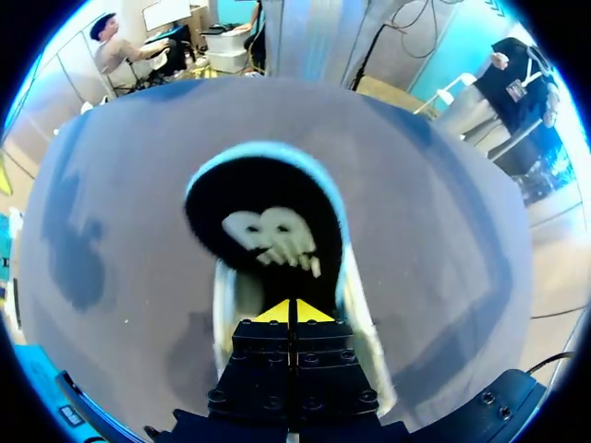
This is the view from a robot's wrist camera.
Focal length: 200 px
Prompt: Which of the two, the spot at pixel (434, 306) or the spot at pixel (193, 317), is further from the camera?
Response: the spot at pixel (434, 306)

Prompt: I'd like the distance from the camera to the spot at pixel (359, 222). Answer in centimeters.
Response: approx. 20.0cm

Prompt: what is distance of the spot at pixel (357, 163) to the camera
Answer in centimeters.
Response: approx. 22.3cm

